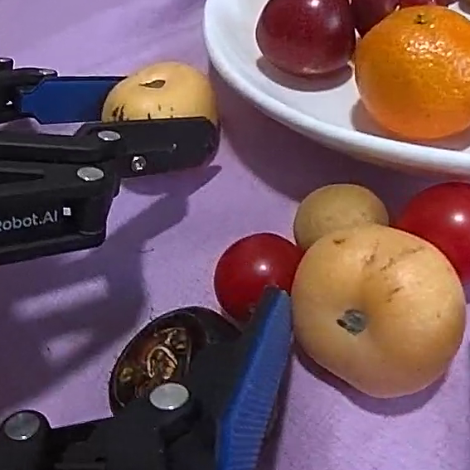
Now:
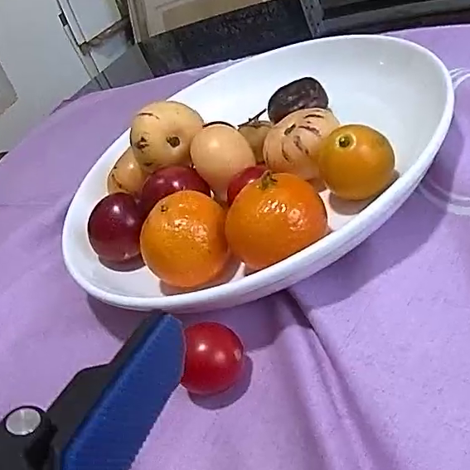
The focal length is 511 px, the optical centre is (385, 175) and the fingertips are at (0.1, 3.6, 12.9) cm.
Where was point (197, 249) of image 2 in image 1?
[462, 90]
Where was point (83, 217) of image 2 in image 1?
[237, 7]
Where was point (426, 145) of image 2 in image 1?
out of view
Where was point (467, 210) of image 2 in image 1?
out of view
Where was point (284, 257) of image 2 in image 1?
out of view
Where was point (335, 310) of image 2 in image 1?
out of view
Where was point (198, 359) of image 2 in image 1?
[452, 230]
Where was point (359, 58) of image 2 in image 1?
out of view
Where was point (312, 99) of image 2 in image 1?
out of view
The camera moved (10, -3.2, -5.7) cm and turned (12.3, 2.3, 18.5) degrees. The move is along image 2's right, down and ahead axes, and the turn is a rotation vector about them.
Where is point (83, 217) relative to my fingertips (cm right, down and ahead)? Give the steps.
Same point in image 1: (237, 7)
Lens distortion: too large to triangulate
Depth ≈ 29.1 cm
Right of the camera ≈ -19.8 cm
Down from the camera ≈ 2.8 cm
From the fingertips = (right, down, depth) - fingertips = (-19.8, 2.8, 29.1) - (0.1, 3.6, 12.9) = (-19.9, -0.8, 16.2) cm
Between the fingers? no
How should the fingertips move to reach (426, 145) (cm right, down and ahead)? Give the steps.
Same point in image 1: out of view, so can't triangulate
Depth ≈ 25.3 cm
Right of the camera = (x - centre x) · depth / focal length = (426 - 385) · 25.3 / 511 = 2.0 cm
Down from the camera = (y - centre y) · depth / focal length = (145 - 175) · 25.3 / 511 = -1.5 cm
From the fingertips = (right, down, depth) - fingertips = (2.0, -1.5, 25.3) - (0.1, 3.6, 12.9) = (1.9, -5.1, 12.4) cm
Between the fingers? no
